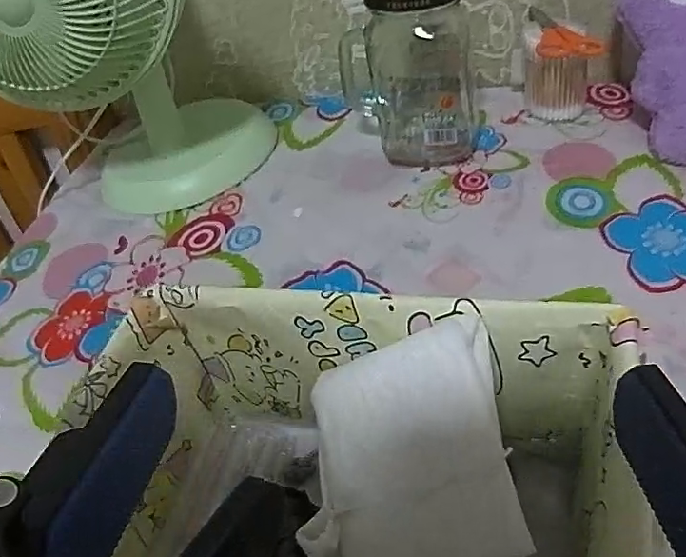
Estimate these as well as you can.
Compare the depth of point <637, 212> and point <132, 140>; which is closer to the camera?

point <637, 212>

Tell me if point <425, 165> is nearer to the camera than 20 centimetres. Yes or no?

no

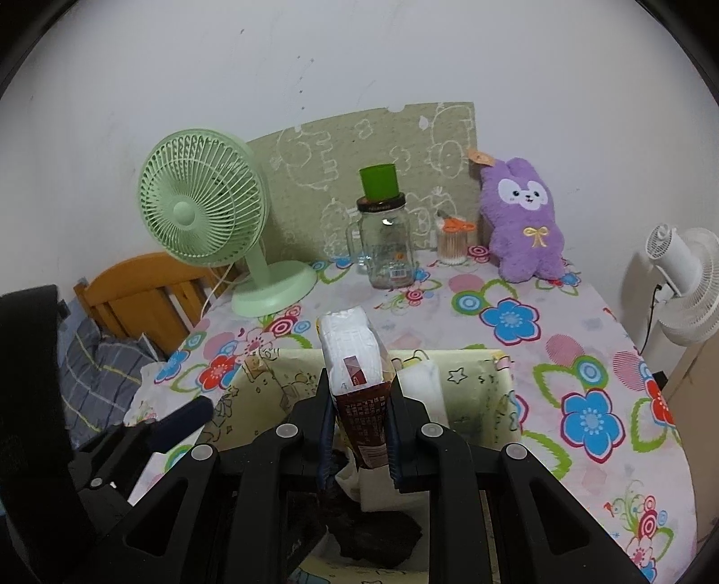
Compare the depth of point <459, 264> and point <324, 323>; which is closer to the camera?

point <324, 323>

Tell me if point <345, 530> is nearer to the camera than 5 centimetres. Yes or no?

no

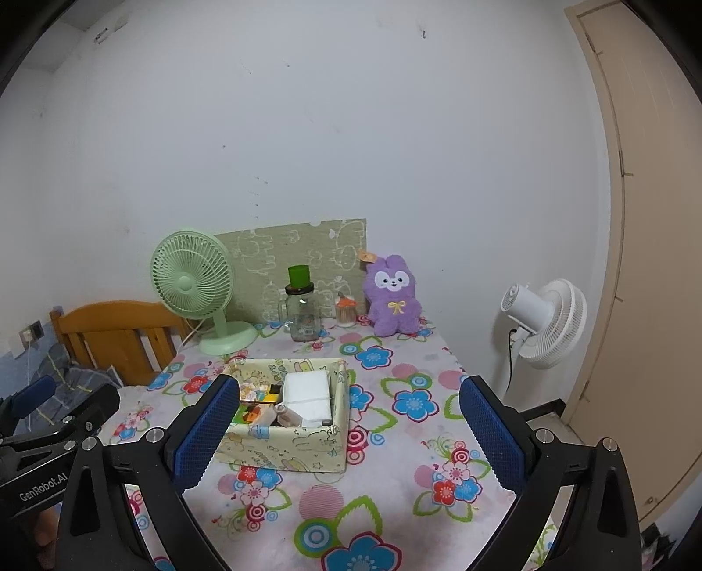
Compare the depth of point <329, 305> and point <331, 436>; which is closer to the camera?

point <331, 436>

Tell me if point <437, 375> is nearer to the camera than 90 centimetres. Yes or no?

yes

